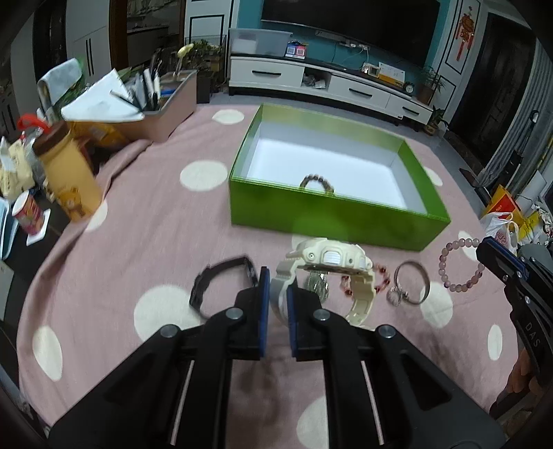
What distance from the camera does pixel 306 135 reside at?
0.359 meters

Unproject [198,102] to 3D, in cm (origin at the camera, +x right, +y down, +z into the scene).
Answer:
(-62.7, -93.5, 143.9)

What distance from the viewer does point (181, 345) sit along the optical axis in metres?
0.063

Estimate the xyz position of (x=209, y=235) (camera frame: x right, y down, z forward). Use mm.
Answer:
(-77, 19, 238)

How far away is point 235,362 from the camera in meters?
0.156

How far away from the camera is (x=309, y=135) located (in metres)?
0.359

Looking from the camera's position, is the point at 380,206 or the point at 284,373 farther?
the point at 380,206

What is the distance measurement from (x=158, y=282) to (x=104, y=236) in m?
0.109

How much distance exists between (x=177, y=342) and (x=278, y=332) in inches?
5.55

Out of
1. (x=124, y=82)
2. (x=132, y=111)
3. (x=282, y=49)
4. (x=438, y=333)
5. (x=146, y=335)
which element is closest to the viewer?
(x=146, y=335)

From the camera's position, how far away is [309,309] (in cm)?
8.2

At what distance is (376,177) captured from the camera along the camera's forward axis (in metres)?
0.355

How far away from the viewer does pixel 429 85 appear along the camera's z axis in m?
1.511

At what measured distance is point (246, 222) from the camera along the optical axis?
245 mm

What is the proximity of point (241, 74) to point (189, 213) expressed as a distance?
5.494ft

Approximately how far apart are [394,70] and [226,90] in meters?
1.701

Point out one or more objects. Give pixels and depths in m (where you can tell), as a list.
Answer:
- brown bead bracelet (318,183)
- red bead bracelet (382,276)
- silver bangle (411,283)
- cream watch (332,261): 0.105 m
- black watch (221,280): 0.207 m
- open green box (332,214): 0.218 m

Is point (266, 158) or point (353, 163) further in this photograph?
point (353, 163)
